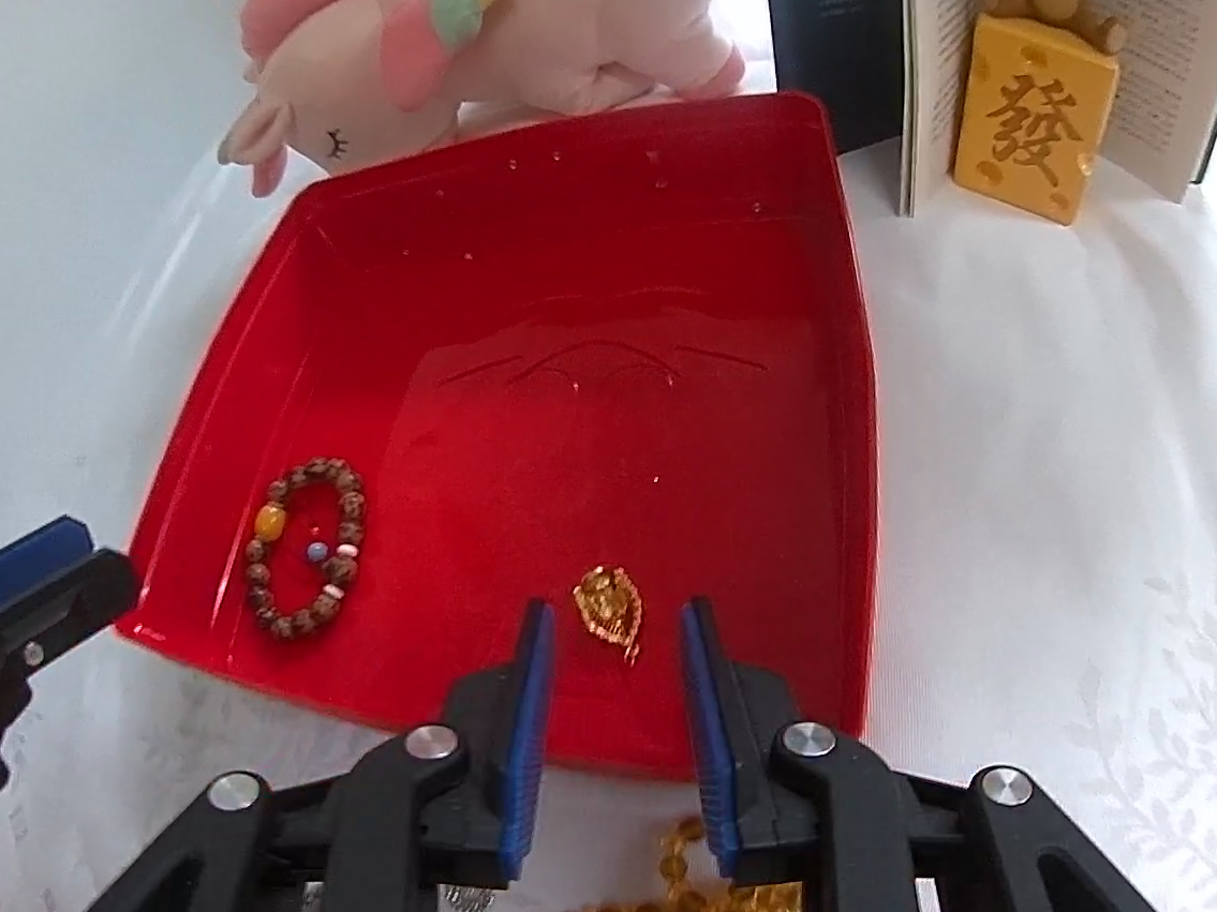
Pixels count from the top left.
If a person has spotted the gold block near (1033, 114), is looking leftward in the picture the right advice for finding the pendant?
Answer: Yes.
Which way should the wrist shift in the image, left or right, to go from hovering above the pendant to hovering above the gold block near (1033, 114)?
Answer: Right.
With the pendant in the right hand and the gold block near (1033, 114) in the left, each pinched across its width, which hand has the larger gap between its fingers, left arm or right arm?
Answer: Left arm.
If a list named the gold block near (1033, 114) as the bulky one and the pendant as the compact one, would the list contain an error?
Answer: No.
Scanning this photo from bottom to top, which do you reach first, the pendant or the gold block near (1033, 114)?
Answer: The pendant.
